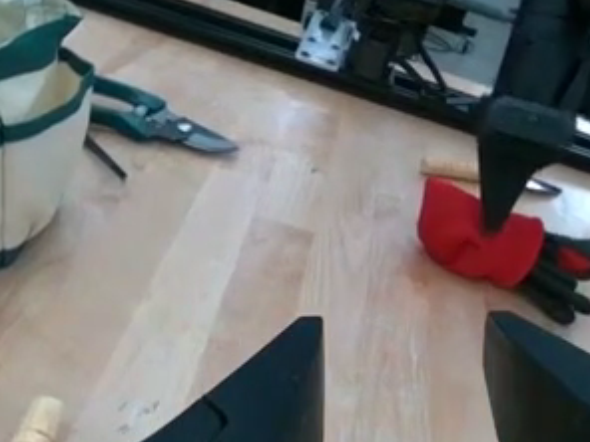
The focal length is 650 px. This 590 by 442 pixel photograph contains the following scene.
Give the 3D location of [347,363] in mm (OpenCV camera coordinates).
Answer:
(33, 88, 397)

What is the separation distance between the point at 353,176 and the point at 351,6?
0.236m

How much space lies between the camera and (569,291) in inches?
18.77

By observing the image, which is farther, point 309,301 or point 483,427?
point 309,301

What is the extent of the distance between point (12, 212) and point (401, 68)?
519mm

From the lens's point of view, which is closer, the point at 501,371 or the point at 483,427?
the point at 501,371

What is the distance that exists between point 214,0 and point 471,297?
55.5 cm

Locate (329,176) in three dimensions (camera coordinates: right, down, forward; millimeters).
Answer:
(32, -40, 571)

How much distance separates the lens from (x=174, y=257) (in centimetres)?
43.6

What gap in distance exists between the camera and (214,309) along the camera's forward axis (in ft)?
1.331

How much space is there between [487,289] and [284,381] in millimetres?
444

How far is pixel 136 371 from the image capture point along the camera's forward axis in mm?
354

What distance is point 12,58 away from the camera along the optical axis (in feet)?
1.023

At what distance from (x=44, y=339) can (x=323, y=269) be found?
0.191 metres

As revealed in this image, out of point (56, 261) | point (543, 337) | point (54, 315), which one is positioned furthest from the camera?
point (56, 261)

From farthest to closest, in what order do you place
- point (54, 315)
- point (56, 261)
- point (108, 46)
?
1. point (108, 46)
2. point (56, 261)
3. point (54, 315)

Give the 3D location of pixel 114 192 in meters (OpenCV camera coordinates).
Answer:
(-0.129, -0.021, 0.476)

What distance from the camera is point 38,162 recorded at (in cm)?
35.4

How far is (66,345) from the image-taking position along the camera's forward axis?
1.174 feet

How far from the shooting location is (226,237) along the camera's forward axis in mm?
465

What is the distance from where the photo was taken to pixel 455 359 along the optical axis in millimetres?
424

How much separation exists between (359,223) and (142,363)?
0.225 meters

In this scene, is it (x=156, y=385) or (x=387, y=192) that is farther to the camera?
(x=387, y=192)
